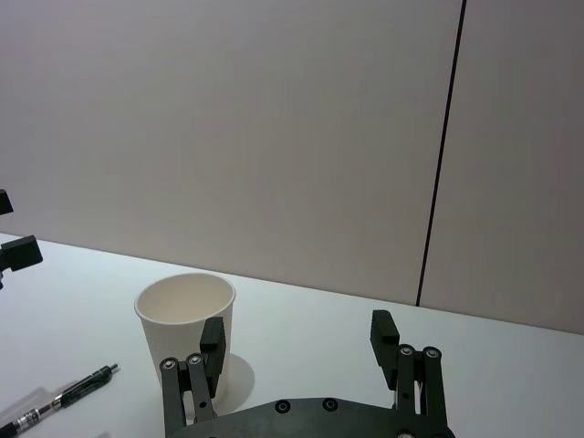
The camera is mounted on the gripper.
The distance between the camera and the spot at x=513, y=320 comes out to 0.475 m.
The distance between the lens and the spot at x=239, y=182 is 0.533 m.
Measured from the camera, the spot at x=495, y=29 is 0.374 m away.
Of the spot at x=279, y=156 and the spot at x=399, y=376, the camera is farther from the spot at x=279, y=156.
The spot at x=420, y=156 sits 0.444 m from the camera.
